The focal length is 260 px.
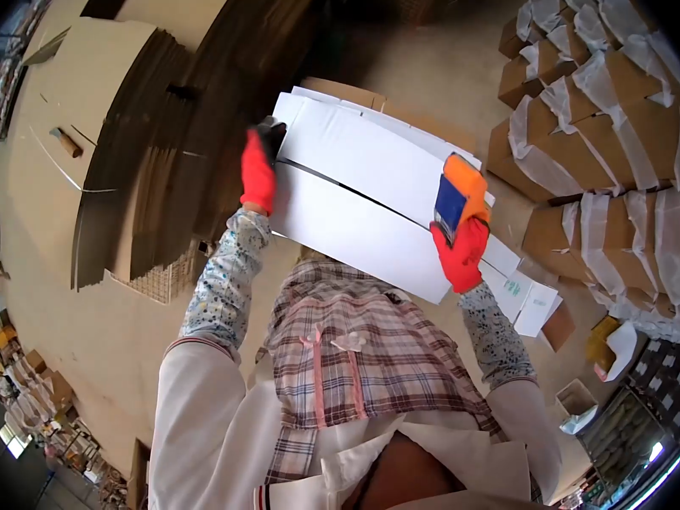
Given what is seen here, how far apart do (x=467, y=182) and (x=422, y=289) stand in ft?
0.77

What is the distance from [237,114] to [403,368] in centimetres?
92.1

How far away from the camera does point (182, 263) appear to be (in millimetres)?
1176

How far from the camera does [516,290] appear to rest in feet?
3.71

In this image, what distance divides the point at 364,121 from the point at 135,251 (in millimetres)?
643

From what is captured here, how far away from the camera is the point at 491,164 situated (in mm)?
1173

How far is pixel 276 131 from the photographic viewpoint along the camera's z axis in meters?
0.42

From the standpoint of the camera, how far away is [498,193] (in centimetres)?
128.1

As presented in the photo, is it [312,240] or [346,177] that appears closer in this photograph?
[346,177]

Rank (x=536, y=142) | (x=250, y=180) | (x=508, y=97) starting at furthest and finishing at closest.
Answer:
(x=508, y=97) → (x=536, y=142) → (x=250, y=180)

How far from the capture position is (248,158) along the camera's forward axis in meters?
0.37

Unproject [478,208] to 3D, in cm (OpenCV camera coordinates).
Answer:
(20.9, -7.1, 35.5)

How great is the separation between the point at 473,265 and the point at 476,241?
44mm

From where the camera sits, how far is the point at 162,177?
1.861ft

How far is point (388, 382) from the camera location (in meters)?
0.23

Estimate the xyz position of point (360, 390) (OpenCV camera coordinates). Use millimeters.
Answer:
(19, 123, 217)

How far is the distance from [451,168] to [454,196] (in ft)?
0.13

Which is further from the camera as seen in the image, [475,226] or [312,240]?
[312,240]

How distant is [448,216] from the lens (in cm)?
37.6

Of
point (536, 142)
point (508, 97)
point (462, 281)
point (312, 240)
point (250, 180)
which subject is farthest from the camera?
point (508, 97)

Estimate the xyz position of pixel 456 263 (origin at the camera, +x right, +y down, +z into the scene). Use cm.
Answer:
(19.3, 1.3, 40.7)

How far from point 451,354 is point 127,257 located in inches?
29.76

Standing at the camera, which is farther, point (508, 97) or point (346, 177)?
point (508, 97)
